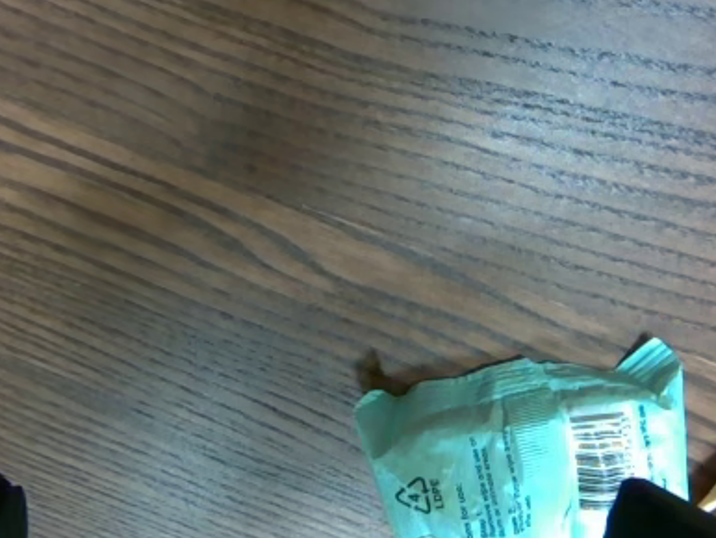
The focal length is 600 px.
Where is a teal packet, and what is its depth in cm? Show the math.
Position in the image: (507, 448)
Opposite edges: (391, 519), (684, 475)
Apparent span = sqrt((684 - 391)**2 + (519 - 475)**2) = 296 px
Physical span ~ 7.2 cm
Distance from the camera = focal length * physical span / apparent span = 600 * 7.2 / 296 = 14.6 cm
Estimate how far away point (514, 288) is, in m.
0.16
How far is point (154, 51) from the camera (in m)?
0.15
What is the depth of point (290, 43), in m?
0.15
